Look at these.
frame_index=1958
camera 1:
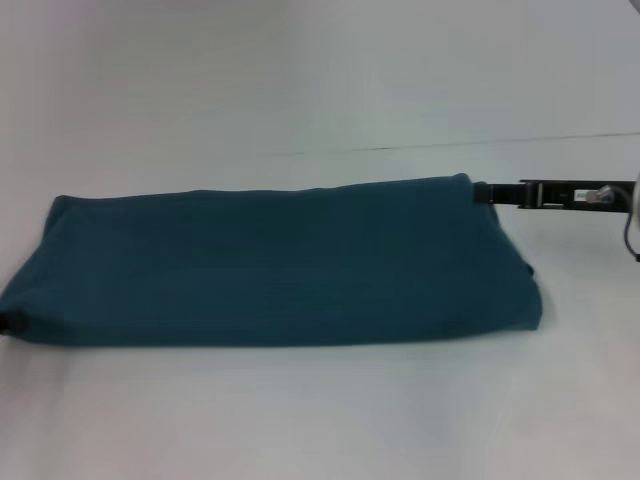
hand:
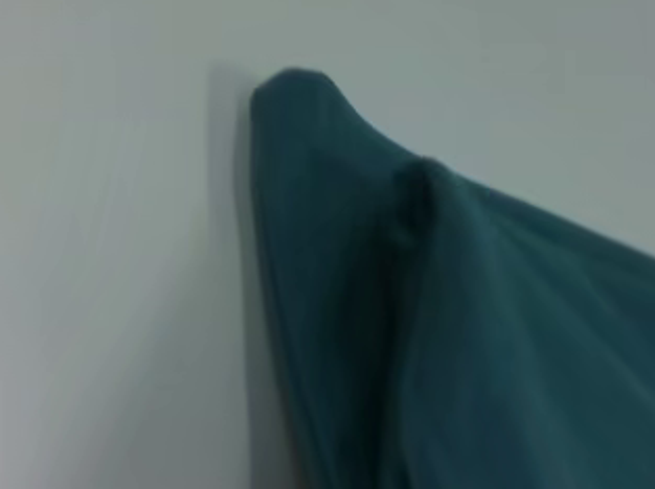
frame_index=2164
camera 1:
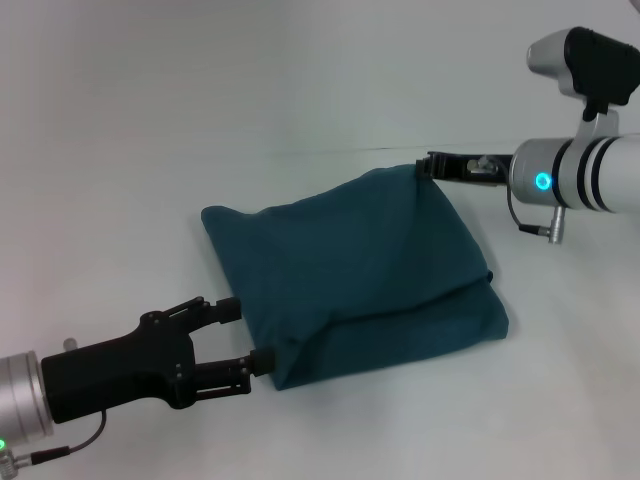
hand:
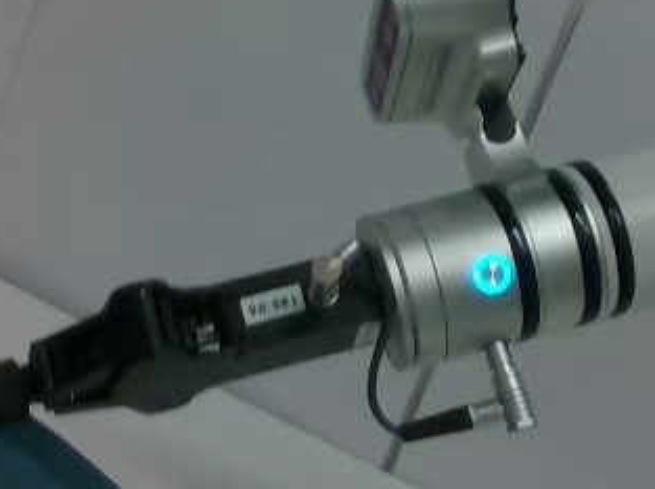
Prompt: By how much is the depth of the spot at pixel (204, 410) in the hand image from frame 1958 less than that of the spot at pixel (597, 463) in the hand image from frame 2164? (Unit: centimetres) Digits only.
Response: 56

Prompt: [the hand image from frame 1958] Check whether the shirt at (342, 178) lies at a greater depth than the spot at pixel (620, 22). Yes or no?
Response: No.

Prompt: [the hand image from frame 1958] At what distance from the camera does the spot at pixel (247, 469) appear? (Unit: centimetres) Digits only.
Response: 25

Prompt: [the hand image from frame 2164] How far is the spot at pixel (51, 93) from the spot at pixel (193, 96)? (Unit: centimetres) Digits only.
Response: 12

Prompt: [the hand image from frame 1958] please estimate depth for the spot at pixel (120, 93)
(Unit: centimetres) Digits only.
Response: 30

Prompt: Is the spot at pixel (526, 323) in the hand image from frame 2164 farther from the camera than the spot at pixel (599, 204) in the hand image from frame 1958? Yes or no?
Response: Yes.

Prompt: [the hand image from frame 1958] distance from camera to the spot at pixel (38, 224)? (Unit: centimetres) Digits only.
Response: 26

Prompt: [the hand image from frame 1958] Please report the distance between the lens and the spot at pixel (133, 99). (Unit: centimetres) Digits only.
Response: 30

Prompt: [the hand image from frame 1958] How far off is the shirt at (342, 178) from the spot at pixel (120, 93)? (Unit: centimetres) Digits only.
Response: 6

